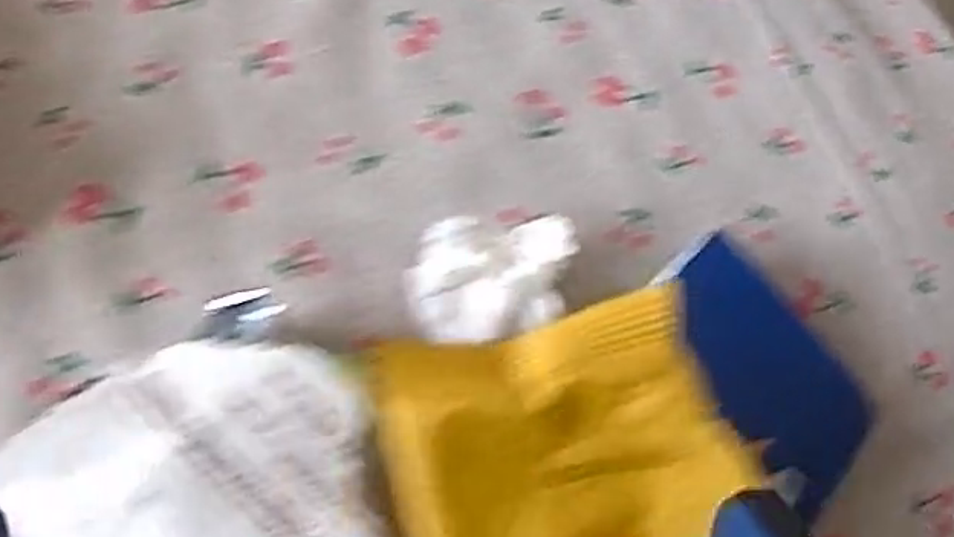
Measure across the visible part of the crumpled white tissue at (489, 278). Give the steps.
Real span ≈ 3.9 cm
Endpoints: (405, 280), (564, 278)
Span in pixels = √((564 - 405)² + (280 - 278)²) = 159 px
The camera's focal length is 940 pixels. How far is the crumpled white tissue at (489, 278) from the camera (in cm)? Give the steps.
Depth = focal length · real span / span in pixels = 940 · 3.9 / 159 = 23.1 cm
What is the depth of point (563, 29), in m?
0.286
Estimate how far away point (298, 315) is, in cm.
23.1
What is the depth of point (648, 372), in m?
0.161
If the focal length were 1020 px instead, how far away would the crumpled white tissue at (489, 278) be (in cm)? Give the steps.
Depth = focal length · real span / span in pixels = 1020 · 3.9 / 159 = 25.0 cm
